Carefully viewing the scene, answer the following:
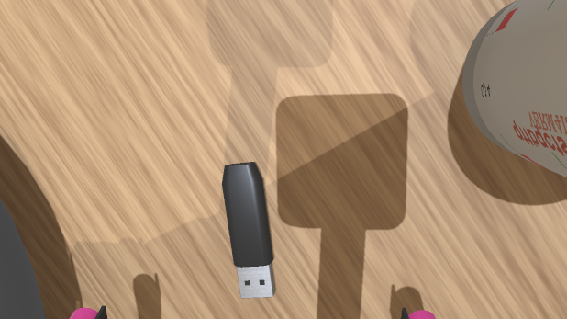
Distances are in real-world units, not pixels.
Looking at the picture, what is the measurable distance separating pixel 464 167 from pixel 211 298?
3.98 inches

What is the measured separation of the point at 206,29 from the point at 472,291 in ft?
0.411

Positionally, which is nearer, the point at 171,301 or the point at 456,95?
the point at 456,95

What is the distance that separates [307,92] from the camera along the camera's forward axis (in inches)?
5.79

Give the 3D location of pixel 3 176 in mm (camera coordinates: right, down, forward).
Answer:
(-109, 7, 173)

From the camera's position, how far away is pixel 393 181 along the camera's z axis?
14.7 centimetres

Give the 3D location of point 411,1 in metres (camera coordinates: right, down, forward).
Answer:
(0.040, -0.049, 0.137)

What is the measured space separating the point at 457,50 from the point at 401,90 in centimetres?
2.0

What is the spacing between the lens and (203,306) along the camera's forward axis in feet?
0.547

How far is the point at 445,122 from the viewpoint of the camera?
0.462ft

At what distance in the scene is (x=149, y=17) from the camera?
15.3 centimetres

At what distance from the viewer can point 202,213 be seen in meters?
0.161

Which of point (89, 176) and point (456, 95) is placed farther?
point (89, 176)

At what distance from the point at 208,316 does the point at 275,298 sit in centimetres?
2.7

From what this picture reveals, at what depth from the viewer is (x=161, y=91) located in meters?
0.156

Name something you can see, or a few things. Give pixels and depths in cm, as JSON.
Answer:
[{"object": "plug", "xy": [249, 229], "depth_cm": 15.1}]

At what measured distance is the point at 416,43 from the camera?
0.139 m
